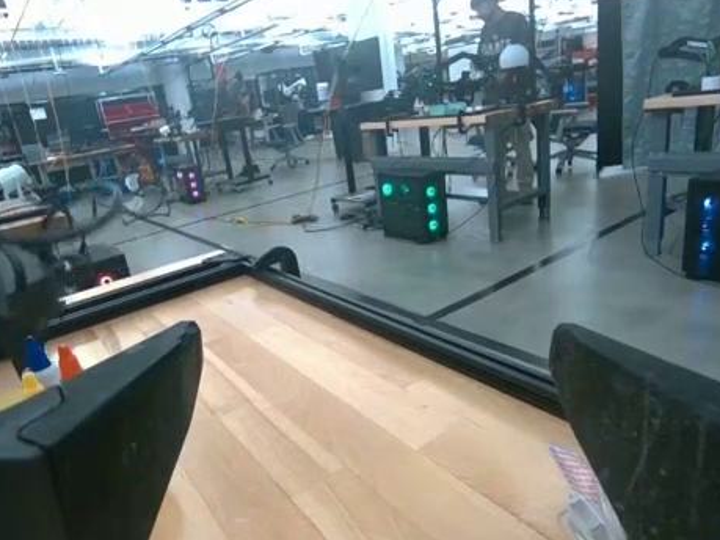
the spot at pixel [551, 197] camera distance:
4.1 metres
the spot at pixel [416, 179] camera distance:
3.3 metres
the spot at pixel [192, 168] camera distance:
4.7 metres
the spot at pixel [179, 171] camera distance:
4.6 metres
